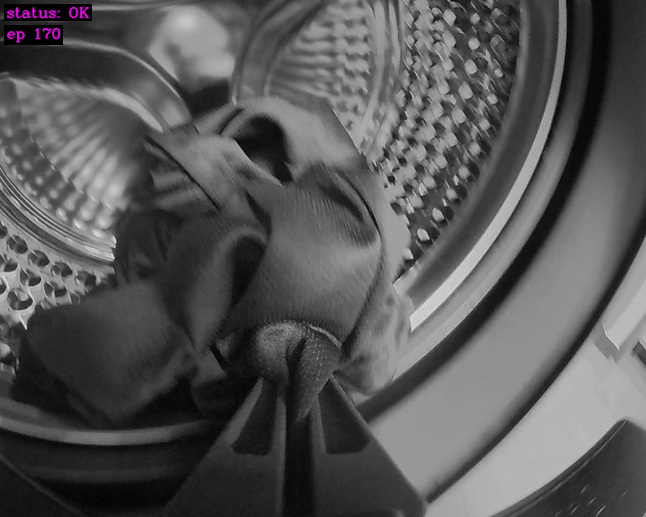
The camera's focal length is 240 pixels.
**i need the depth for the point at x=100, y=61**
0.101 m

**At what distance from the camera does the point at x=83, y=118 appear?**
0.123 m

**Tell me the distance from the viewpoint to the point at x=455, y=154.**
0.224 m

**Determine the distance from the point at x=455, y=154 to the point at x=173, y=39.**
0.283 m

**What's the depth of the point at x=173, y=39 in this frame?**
0.120 m

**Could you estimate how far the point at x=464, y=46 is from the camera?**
0.170 m

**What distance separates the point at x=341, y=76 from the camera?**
0.248 m

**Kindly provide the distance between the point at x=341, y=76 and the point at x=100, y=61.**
0.259 m

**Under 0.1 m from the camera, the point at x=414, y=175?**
nope

